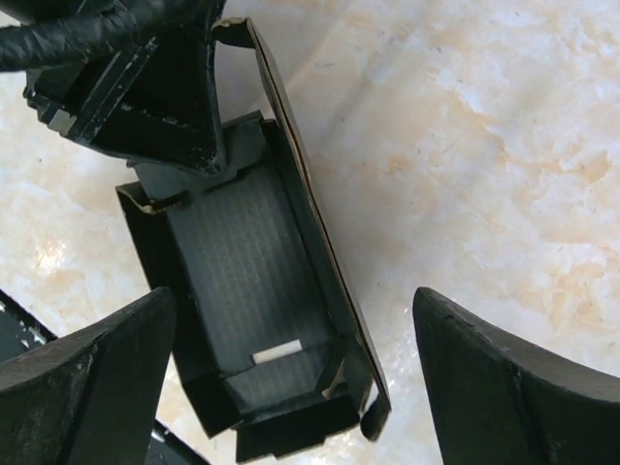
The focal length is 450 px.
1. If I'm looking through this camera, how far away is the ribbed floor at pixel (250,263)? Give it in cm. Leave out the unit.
26
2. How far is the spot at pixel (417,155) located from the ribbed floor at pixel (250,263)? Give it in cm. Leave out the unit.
12
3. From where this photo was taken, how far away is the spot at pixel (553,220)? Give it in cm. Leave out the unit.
26
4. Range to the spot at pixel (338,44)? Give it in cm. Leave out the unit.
26
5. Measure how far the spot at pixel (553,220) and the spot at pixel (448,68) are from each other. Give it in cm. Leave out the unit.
11
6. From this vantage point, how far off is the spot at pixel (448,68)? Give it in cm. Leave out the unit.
26
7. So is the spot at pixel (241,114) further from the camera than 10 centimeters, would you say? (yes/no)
Yes
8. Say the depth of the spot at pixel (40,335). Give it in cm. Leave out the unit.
27
